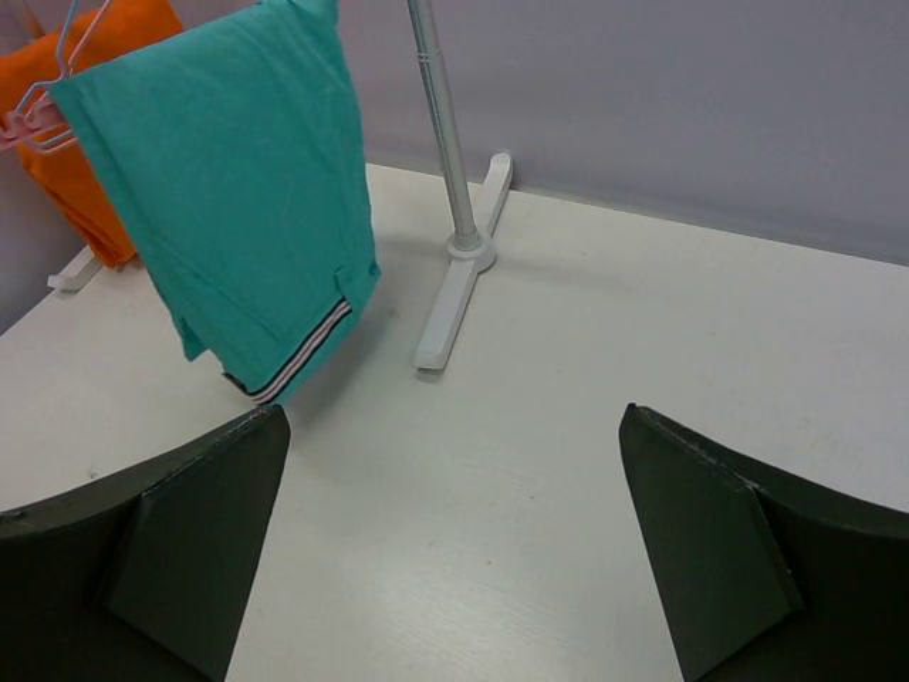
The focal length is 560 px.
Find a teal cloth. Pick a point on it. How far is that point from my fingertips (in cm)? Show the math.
Where the fingertips would meet: pixel (449, 417), depth ≈ 14.9 cm
Teal cloth: pixel (219, 134), depth ≈ 41.7 cm
Forward = object depth - fingertip depth = 41.7 - 14.9 = 26.8 cm
Right of the fingertips ≈ -17.3 cm
Down from the fingertips ≈ -17.4 cm
Total distance = sqrt(forward^2 + right^2 + down^2) = sqrt(26.8^2 + (-17.3)^2 + (-17.4)^2) = 36.3 cm
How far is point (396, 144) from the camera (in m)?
0.861
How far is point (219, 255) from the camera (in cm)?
43.8
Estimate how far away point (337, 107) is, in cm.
49.6
